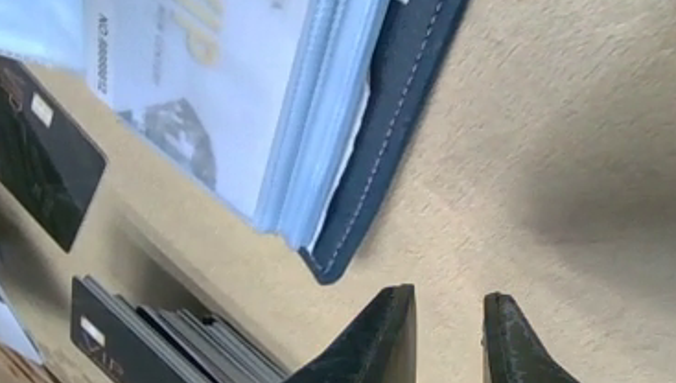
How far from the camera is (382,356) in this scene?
0.347ft

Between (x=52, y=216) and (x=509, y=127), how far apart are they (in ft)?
0.726

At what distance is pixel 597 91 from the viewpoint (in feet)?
0.413

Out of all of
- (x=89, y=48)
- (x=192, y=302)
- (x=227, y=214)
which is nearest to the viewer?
(x=89, y=48)

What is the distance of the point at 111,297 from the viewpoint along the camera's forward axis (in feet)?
0.868

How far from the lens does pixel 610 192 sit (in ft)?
0.446

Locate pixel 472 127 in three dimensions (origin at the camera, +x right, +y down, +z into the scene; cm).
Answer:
(2.6, -1.2, 15.0)

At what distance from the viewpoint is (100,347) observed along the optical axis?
0.289 m

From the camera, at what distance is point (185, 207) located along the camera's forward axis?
0.246m

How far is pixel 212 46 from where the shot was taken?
16.6cm

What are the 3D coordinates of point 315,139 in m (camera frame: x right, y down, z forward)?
(-0.004, -0.011, 0.166)

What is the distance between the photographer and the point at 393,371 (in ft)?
0.351

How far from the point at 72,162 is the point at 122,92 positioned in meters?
0.089

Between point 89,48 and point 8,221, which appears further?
point 8,221

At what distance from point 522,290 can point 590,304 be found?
16 millimetres

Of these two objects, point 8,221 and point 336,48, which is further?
point 8,221

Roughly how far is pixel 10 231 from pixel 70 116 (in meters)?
0.117

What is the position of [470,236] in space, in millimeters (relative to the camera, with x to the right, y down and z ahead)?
(29, 10, 168)

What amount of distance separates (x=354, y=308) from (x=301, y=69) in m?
0.084

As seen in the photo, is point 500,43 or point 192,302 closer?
point 500,43

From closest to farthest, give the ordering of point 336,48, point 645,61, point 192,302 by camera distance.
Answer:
point 645,61 → point 336,48 → point 192,302

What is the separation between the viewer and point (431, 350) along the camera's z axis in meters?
0.203

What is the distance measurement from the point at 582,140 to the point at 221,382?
162mm
